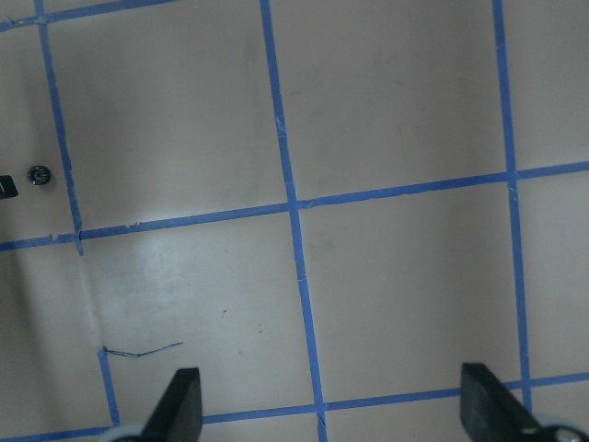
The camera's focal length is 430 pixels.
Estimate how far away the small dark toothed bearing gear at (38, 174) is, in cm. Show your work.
Actual span ≈ 2.6 cm
Edge pixels: (27, 174), (51, 174)
Span in pixels = 51 − 27 = 24 px
Depth = focal length × actual span ÷ span in pixels = 430 × 2.6 ÷ 24 = 46.6 cm
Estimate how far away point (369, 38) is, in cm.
45.2
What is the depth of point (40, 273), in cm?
50.1
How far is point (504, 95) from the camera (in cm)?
45.3
